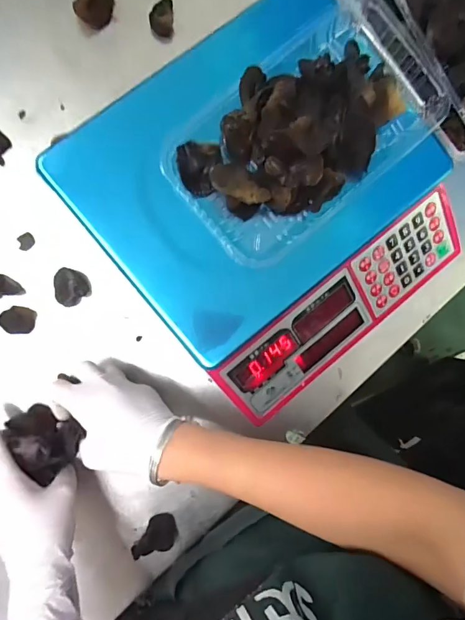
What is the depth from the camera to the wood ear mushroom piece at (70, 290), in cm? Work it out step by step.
Edge pixels: (69, 267), (69, 307)
True size across the view ~ 4.1 cm
Size in pixels = 307 - 267 = 40 px
Focal length ~ 410 px
Depth = focal length * true size / size in pixels = 410 * 4.1 / 40 = 42.0 cm
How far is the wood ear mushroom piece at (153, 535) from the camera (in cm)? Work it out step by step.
Edge pixels: (130, 548), (178, 535)
True size across the view ~ 5.3 cm
Size in pixels = sqrt((178 - 130)**2 + (548 - 535)**2) = 50 px
Depth = focal length * true size / size in pixels = 410 * 5.3 / 50 = 43.5 cm
